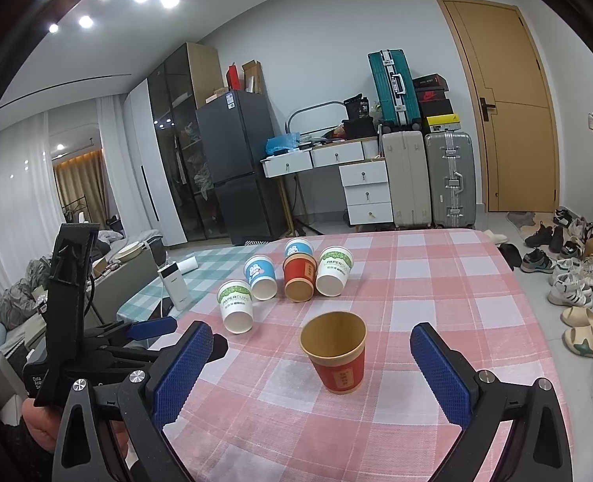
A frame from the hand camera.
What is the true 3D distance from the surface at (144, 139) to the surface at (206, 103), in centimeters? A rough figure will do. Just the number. 119
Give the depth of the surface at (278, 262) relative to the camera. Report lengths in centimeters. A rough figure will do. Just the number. 66
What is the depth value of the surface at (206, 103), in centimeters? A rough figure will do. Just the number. 189
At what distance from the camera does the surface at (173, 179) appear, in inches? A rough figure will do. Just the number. 99
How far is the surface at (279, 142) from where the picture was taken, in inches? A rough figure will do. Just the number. 81
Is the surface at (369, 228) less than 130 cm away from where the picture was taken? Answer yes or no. No
